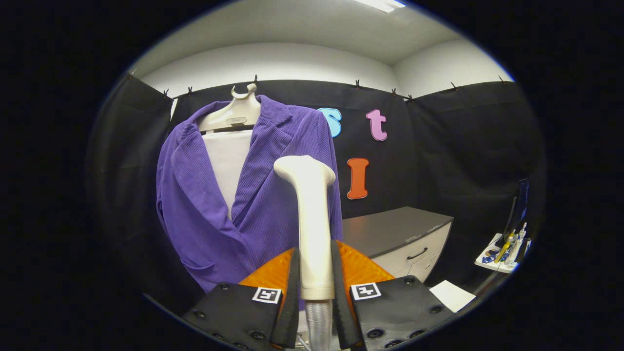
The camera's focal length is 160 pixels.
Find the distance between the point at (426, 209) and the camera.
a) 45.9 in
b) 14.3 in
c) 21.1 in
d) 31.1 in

a

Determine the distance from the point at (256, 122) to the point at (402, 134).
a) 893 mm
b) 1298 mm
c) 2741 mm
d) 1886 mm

b

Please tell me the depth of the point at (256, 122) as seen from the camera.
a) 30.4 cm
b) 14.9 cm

a

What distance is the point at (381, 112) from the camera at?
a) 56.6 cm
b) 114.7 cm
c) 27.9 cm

b

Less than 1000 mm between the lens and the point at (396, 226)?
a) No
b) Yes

b

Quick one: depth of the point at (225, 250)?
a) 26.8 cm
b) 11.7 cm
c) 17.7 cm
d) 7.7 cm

a

